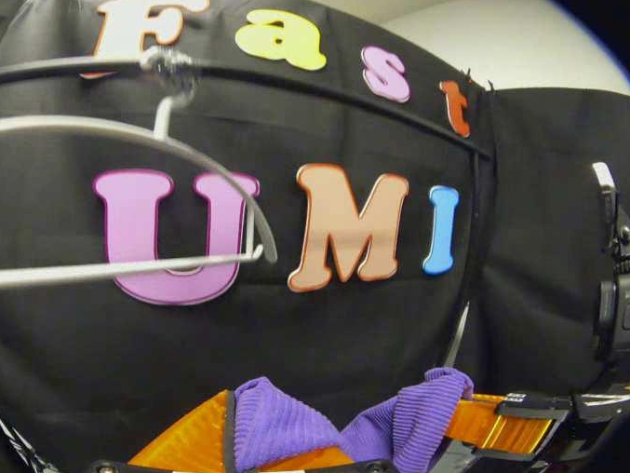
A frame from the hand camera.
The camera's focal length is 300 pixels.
[INFO] which farther the spot at (93, 217) vs the spot at (295, 343): spot at (295, 343)
[INFO] which farther the spot at (479, 341) vs the spot at (241, 422): spot at (479, 341)
[INFO] which farther the spot at (46, 316) vs the spot at (300, 331): spot at (300, 331)
[INFO] the spot at (29, 414) depth value (mm): 290
[INFO] spatial distance the spot at (93, 217) to the spot at (29, 414) (mm): 536
[INFO] spatial distance the spot at (241, 422) to the spot at (479, 341) (mm): 1012
